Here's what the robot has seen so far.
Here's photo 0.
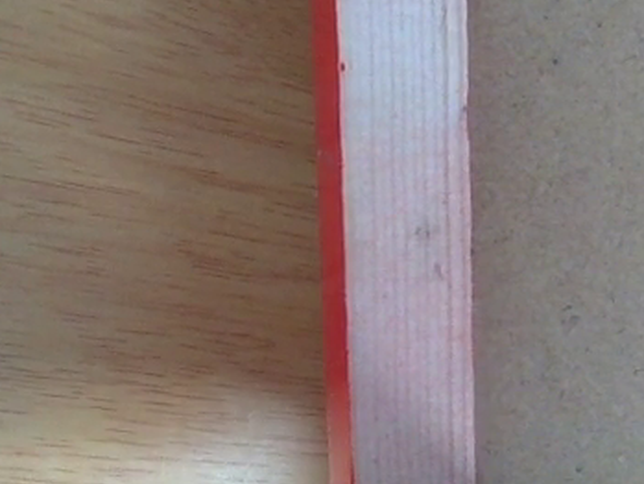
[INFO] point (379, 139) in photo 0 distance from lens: 0.08 meters
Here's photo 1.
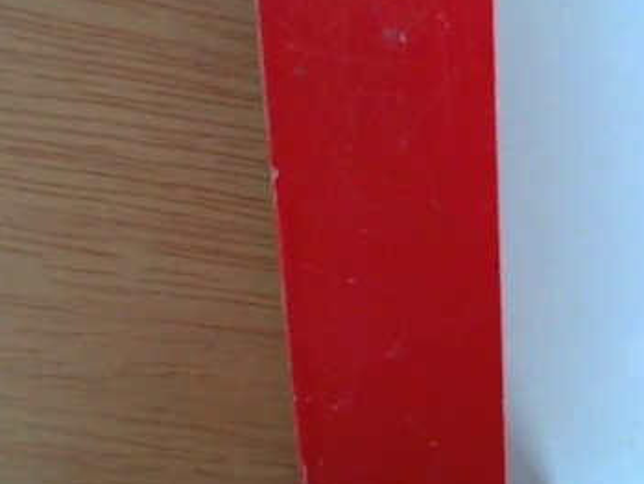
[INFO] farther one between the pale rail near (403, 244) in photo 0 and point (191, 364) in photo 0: point (191, 364) in photo 0
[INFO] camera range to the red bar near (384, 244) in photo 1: 0.07 meters
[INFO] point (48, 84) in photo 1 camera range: 0.09 meters
